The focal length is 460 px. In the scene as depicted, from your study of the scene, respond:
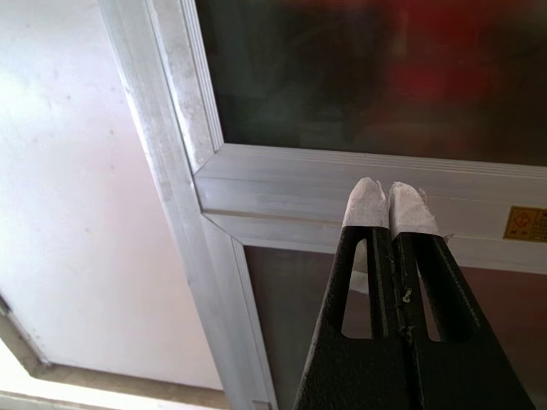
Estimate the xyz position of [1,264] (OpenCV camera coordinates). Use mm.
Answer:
(-530, 119, 1005)

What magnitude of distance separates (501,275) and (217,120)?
267mm

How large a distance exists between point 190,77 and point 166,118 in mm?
46

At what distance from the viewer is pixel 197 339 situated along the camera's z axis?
97.2cm

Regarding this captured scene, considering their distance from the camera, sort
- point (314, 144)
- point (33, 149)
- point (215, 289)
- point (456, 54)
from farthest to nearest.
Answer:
1. point (33, 149)
2. point (215, 289)
3. point (314, 144)
4. point (456, 54)

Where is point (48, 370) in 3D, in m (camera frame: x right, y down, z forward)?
(-0.546, 0.407, 1.227)

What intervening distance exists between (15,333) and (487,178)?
45.71 inches

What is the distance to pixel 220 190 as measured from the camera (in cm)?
40.9

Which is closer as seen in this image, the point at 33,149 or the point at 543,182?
the point at 543,182

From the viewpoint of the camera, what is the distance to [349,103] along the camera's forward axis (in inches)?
12.74

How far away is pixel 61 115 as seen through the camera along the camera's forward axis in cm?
71.1

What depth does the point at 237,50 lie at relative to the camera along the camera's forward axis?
326 mm

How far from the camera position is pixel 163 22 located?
0.331 meters

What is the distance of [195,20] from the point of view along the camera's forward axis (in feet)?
1.058

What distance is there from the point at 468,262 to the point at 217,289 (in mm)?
255

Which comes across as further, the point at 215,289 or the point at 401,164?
the point at 215,289

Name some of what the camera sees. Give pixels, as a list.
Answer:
- fire hydrant cabinet [431,189]

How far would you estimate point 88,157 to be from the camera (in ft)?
2.444
